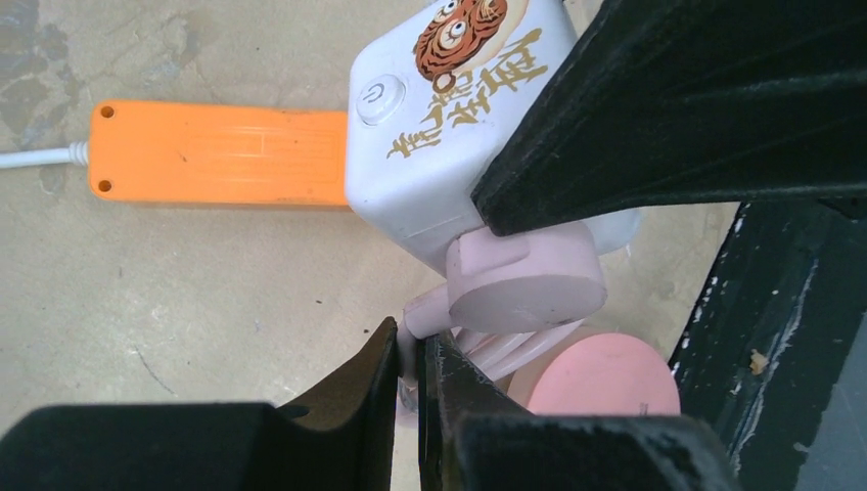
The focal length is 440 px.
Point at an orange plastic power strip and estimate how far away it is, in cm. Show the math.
Position in the image: (176, 152)
Edge pixels: (216, 202), (220, 106)
Span in the image = sqrt((220 - 216)^2 + (202 - 106)^2) = 96 px
True span: about 4.8 cm
Depth = focal length * true span / span in the image = 440 * 4.8 / 96 = 22.0 cm
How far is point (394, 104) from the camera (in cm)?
9.9
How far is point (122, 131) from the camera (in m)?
0.21
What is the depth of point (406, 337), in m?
0.13
